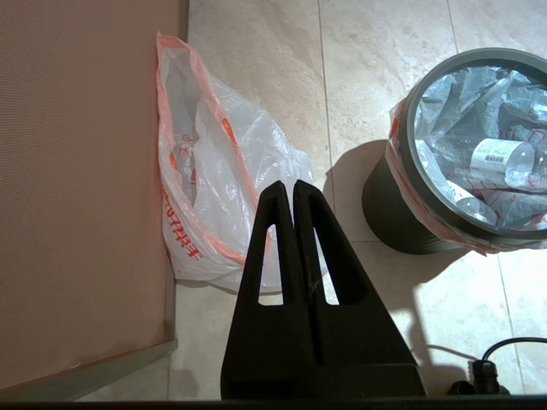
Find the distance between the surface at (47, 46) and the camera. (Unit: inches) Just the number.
9.8
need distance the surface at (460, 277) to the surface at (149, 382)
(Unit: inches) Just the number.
23.4
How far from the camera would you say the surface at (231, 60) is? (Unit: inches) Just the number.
33.3
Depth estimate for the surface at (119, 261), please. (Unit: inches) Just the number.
15.0
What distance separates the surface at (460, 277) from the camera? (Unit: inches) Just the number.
28.0
